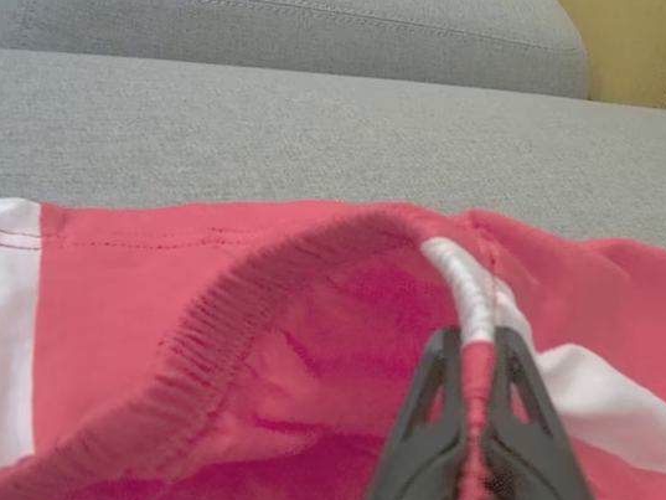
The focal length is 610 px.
[request] If I'm looking through this camera, how far away is the spot at 386,300?
(A) 3 inches
(B) 5 inches
[reply] (B)
[request] How far would I have to move to get from the spot at 439,458 to the spot at 149,176 in a straight line?
(A) 5 inches
(B) 8 inches
(C) 3 inches
[reply] (B)
[request] What is the distance between the spot at 386,300 and the spot at 253,149, measured point to point?
(A) 4 inches
(B) 7 inches
[reply] (B)
[request] Work out how far the spot at 51,39 is from the spot at 264,300.
(A) 4 inches
(B) 17 inches
(C) 8 inches
(D) 2 inches
[reply] (B)
[request] Does the spot at 439,458 sit beyond the 2 inches mark from the camera?
(A) No
(B) Yes
[reply] (B)
[request] Tell me the distance from the viewpoint to the spot at 253,149.
(A) 21 inches
(B) 11 inches
[reply] (B)
[request] In this picture, how far from the camera is the spot at 149,176?
(A) 10 inches
(B) 17 inches
[reply] (A)
[request] Checking: how far is the spot at 138,32 from my camera right now?
(A) 10 inches
(B) 19 inches
[reply] (B)
